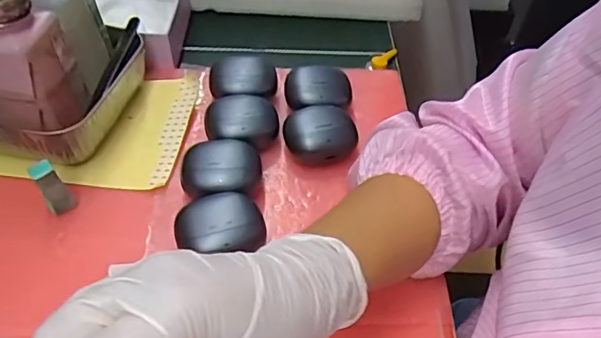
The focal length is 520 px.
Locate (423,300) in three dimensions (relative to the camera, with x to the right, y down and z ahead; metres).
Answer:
(0.082, 0.087, 0.336)

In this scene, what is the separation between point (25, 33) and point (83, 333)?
23.2 centimetres

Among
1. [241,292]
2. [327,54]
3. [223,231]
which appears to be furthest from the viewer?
[327,54]

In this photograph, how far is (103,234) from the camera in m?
0.370

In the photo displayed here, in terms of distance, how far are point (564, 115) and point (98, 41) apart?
344 millimetres

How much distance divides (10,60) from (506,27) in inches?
56.62

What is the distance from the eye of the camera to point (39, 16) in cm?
35.7

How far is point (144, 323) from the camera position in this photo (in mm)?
183

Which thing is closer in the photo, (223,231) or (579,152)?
(579,152)

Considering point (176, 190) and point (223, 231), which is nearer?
point (223, 231)

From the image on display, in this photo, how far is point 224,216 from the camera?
0.343m

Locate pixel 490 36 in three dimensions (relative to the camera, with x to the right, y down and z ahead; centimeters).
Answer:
(56.0, -38.8, 150.1)

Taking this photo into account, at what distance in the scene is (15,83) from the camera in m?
0.356

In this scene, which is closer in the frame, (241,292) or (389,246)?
(241,292)

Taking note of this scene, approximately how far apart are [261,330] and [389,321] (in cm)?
14.7

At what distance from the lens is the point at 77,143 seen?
385 millimetres

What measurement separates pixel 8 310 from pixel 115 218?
3.34 inches

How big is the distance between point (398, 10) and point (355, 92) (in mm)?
140

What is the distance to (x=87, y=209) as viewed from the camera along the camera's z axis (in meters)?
0.382

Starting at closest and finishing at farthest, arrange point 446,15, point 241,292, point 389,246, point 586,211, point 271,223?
point 241,292, point 586,211, point 389,246, point 271,223, point 446,15

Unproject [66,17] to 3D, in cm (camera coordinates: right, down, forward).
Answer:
(-16.6, -10.8, 39.5)

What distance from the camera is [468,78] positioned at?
156.6cm

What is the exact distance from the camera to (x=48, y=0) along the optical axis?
37.9 cm
